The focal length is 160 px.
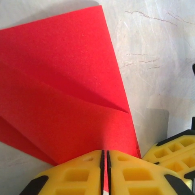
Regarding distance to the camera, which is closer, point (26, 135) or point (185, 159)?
point (26, 135)

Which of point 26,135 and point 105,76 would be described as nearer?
point 26,135

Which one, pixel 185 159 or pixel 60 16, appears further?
pixel 185 159

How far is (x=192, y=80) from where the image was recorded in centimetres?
18.7

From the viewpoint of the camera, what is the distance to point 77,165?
0.234 feet

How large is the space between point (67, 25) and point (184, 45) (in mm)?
137

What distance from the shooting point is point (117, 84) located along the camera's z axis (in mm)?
95

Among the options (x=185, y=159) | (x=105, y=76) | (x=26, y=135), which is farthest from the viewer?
(x=185, y=159)

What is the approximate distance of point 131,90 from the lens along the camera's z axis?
0.358 feet

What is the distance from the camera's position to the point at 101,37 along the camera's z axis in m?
0.083

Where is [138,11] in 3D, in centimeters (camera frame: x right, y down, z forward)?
(2.6, -5.6, 10.2)

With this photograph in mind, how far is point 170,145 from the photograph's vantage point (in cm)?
13.1

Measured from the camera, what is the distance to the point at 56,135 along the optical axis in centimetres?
7.3

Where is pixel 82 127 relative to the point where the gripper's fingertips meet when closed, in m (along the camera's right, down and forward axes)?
(-0.012, -0.021, -0.012)

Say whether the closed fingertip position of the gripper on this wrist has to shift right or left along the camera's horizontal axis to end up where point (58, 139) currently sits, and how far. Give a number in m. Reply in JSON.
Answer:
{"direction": "left", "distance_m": 0.022}

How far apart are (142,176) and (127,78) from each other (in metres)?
0.059

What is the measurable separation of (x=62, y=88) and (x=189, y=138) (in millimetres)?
117

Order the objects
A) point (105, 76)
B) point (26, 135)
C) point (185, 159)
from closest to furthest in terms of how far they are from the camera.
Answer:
point (26, 135), point (105, 76), point (185, 159)

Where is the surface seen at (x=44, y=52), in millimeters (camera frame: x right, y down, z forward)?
(-21, -18, 64)

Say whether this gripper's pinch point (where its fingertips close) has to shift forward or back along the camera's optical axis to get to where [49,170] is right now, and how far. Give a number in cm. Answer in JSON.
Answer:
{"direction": "back", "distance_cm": 2.4}

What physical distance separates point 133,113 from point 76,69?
2.33 inches

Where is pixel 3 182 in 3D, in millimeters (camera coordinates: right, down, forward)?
(-36, 33, 63)

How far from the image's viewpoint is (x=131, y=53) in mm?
104

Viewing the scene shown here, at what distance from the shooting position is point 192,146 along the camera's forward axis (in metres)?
0.119

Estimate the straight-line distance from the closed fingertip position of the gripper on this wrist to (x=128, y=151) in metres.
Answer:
0.026

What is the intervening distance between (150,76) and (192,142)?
0.064 m
